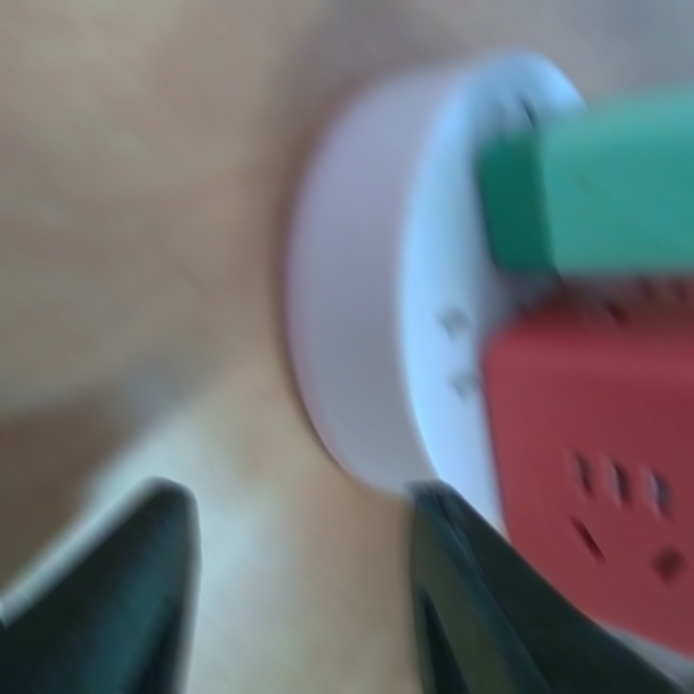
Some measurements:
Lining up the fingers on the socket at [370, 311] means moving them 0.011 m right and 0.019 m up.
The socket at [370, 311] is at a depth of 0.112 m.
